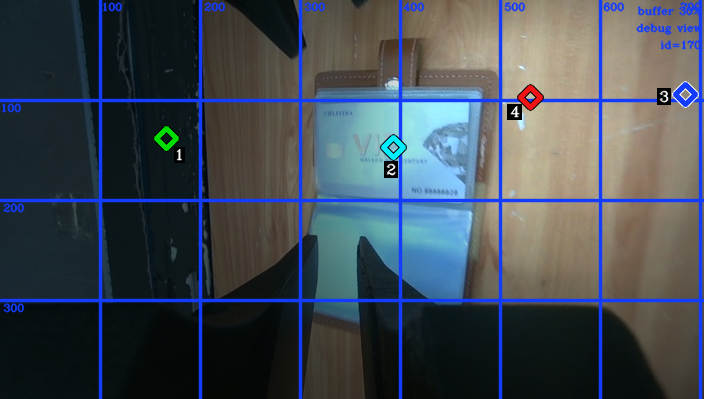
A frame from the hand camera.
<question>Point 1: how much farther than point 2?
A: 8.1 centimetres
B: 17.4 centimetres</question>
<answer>A</answer>
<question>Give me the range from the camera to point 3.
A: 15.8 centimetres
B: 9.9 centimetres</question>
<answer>A</answer>
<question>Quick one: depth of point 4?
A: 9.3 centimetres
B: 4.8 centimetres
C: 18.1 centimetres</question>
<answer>C</answer>
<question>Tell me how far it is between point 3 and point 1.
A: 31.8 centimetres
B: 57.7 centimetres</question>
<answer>A</answer>
